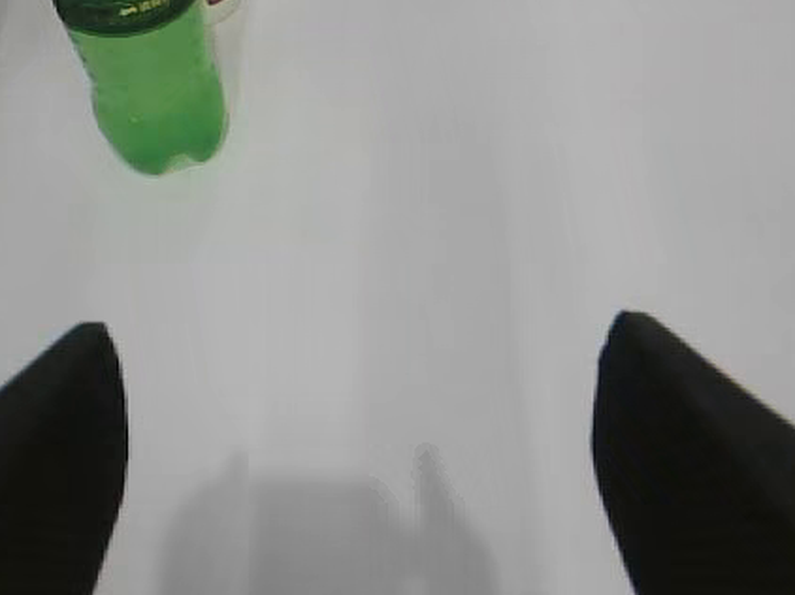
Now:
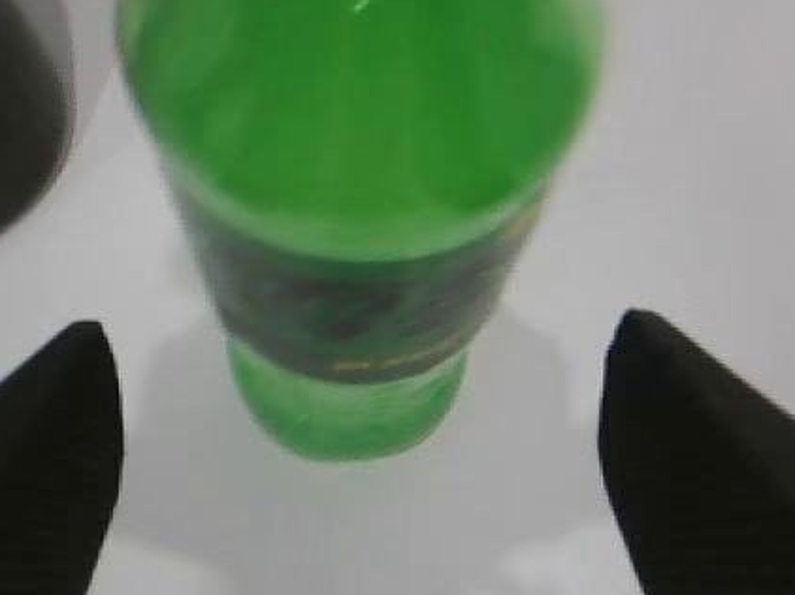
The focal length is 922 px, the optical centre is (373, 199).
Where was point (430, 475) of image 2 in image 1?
[235, 169]
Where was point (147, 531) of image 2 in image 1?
[87, 224]
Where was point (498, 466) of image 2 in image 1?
[271, 157]
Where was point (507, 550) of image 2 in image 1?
[281, 189]
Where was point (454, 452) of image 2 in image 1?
[247, 157]
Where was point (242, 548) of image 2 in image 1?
[139, 220]
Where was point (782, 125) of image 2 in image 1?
out of view
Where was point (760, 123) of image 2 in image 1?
out of view
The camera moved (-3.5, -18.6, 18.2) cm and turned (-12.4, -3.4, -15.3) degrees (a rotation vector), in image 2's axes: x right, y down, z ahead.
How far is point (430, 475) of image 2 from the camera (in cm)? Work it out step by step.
Match in image 1: (235, 169)
Lens distortion: small
Without the rotation = (235, 169) rotated by (12.4, 3.4, 15.3) degrees = (326, -62)
Shift in y = -62 - 475 = -537 px
Pixels from centre = -62 - 199 = -261 px
Depth = (focal length × move down - pixels from centre × move ahead) / shift = (922 × (-18.6) - (-261) × 18.2) / (-537) = (-17149.2 - (-4750.2)) / (-537) = -12399 / (-537) = 23.1 cm
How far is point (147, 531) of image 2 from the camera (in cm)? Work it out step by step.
Match in image 1: (87, 224)
Lens distortion: small
Without the rotation = (87, 224) rotated by (12.4, 3.4, 15.3) degrees = (169, -45)
Shift in y = -45 - 531 = -576 px
Pixels from centre = -45 - 199 = -244 px
Depth = (focal length × move down - pixels from centre × move ahead) / shift = (922 × (-18.6) - (-244) × 18.2) / (-576) = (-17149.2 - (-4440.8)) / (-576) = -12708.4 / (-576) = 22.1 cm
